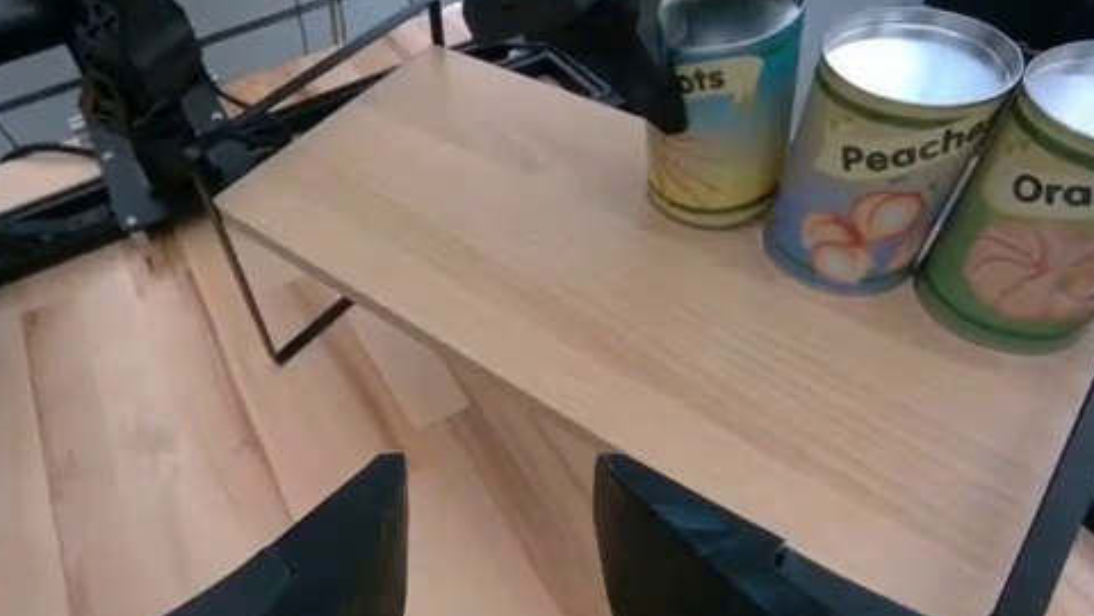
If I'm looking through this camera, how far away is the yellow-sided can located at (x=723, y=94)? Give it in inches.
approximately 12 inches
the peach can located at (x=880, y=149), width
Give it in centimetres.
approximately 6 centimetres
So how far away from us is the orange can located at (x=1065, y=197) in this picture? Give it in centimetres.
approximately 25 centimetres
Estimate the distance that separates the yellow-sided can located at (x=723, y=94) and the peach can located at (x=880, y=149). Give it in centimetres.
approximately 6 centimetres
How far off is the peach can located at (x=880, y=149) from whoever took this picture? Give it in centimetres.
approximately 27 centimetres
